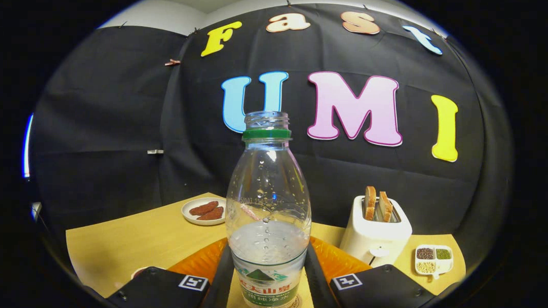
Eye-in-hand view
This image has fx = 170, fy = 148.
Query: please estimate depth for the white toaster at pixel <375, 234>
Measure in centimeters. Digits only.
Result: 19.6
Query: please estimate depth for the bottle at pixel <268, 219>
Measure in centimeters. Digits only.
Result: 9.2
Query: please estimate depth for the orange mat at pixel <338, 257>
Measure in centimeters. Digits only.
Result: 9.0
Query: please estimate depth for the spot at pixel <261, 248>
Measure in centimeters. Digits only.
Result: 8.8
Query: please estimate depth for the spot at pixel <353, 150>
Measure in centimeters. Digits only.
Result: 51.9
